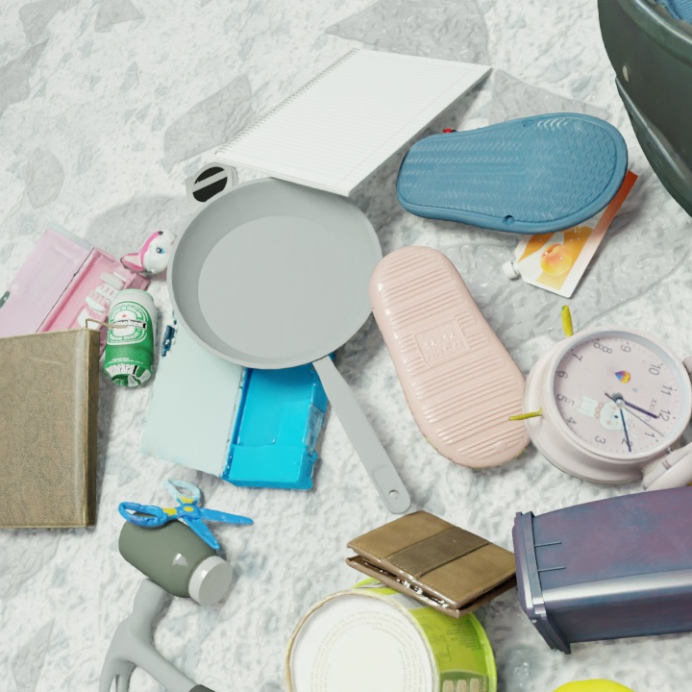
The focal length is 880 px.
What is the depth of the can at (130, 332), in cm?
96.5
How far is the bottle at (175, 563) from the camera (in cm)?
81.5
